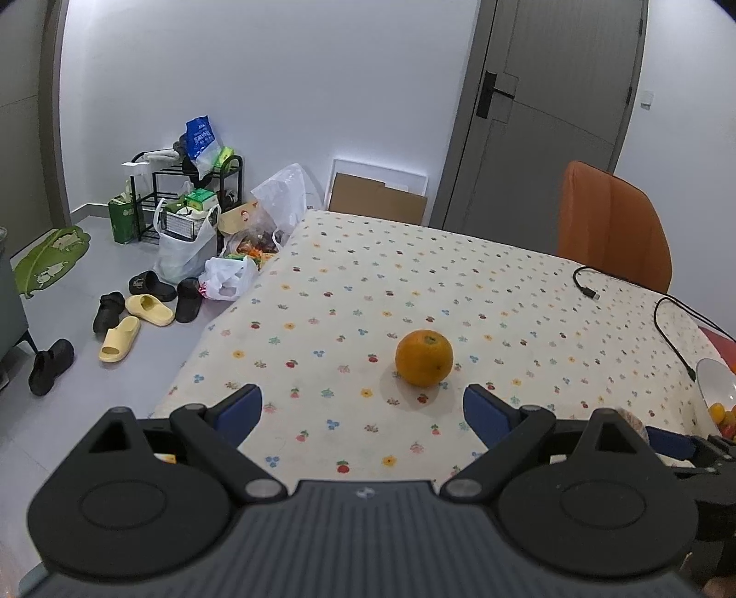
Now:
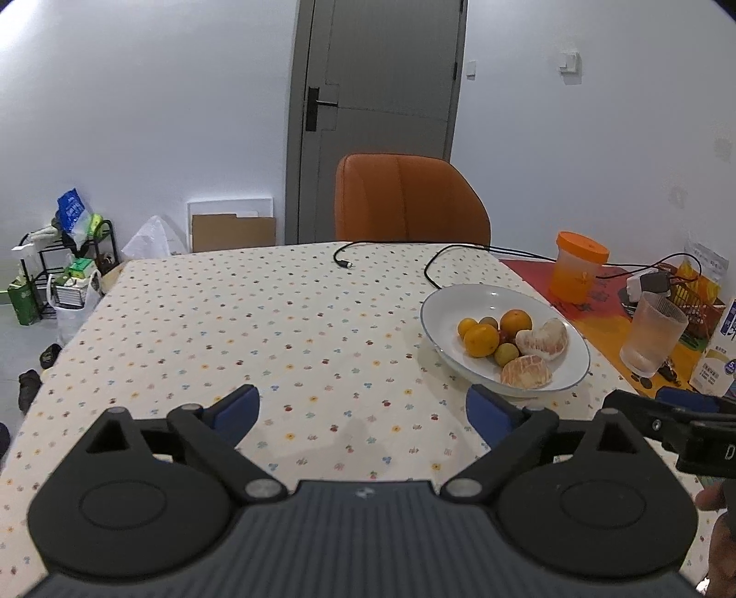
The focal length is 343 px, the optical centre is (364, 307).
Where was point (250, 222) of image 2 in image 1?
[398, 195]
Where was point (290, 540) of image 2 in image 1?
on the gripper
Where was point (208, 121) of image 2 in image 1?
[373, 79]
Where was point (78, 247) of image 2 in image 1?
[201, 177]
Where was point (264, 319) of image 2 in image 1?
[545, 354]
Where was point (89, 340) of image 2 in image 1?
[273, 324]
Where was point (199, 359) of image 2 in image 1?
hidden
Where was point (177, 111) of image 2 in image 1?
[339, 60]
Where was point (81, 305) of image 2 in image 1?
[191, 237]
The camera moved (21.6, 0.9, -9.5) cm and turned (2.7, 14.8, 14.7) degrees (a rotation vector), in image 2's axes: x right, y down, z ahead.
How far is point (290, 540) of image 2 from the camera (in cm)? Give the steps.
Same point in image 1: it moves with the camera, so can't triangulate
Depth ≈ 4.5 cm
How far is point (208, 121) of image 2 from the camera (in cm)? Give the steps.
Same point in image 1: (373, 79)
Lens distortion: too large to triangulate
Depth ≈ 138.1 cm
